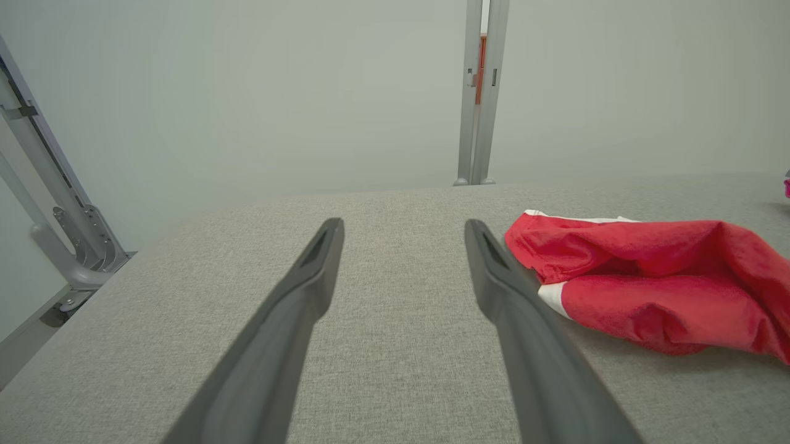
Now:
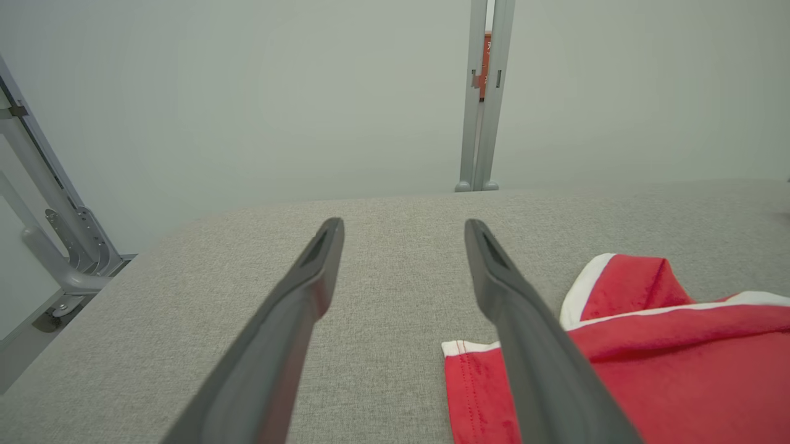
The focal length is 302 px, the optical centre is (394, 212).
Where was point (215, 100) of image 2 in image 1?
[219, 100]
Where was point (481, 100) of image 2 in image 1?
[478, 98]
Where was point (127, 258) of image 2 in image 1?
[131, 254]
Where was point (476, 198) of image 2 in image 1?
[471, 190]
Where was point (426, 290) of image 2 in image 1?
[420, 272]
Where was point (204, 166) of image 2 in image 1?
[208, 164]
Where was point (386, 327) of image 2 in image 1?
[381, 305]
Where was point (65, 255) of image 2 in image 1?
[72, 252]
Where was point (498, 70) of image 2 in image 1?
[494, 69]
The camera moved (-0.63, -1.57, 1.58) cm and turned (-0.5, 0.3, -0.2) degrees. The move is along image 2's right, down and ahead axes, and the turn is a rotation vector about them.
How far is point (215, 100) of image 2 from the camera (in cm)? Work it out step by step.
Match in image 1: (219, 100)
Lens distortion: small
Corrected for the turn = (219, 100) rotated by (0.5, -0.3, 0.2) degrees = (217, 96)
Parallax in y = 96 - 100 = -4 px, too small to triangulate
Depth ~ 64.2 cm
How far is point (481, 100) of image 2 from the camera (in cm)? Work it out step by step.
Match in image 1: (478, 98)
Lens distortion: small
Corrected for the turn = (478, 98) rotated by (0.5, -0.3, 0.2) degrees = (477, 95)
Parallax in y = 95 - 100 = -5 px, too small to triangulate
Depth ~ 66.9 cm
